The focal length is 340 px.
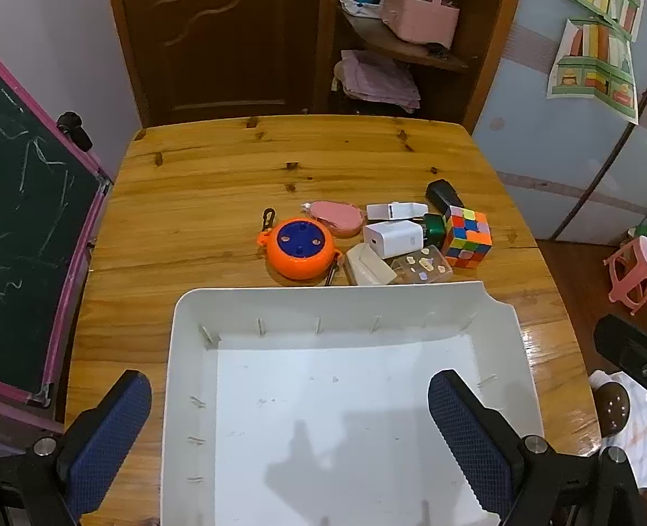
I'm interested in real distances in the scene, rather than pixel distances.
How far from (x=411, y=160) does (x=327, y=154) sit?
0.14m

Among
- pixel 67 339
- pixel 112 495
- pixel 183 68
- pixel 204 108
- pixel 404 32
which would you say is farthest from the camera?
pixel 204 108

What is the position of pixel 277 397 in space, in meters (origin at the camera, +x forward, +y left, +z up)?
(0.309, 0.043, -0.131)

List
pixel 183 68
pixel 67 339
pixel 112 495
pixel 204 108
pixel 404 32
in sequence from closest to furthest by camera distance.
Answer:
pixel 112 495, pixel 67 339, pixel 404 32, pixel 183 68, pixel 204 108

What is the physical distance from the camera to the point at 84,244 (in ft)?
1.78

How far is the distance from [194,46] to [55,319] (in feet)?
4.09

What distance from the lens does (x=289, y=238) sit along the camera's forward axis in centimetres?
38.0

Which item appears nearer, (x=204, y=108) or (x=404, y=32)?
(x=404, y=32)

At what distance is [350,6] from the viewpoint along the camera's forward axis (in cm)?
92.7

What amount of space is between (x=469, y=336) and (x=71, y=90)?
1255mm

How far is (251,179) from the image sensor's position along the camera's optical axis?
0.48 metres

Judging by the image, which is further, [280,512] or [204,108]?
[204,108]

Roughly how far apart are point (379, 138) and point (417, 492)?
0.53 m

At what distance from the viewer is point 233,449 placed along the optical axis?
274 mm

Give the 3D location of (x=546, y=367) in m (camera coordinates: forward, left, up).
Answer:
(0.353, -0.292, -0.128)

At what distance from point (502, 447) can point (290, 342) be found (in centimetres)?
28.9

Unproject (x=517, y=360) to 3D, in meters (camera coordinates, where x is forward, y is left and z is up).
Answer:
(0.279, -0.190, -0.090)

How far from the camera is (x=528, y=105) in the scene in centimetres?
82.4

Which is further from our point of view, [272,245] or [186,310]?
[272,245]

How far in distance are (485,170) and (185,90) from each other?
134.7 cm

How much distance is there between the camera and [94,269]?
1.202 ft

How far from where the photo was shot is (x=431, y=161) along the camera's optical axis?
0.55 m

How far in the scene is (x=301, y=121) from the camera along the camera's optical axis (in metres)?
0.58
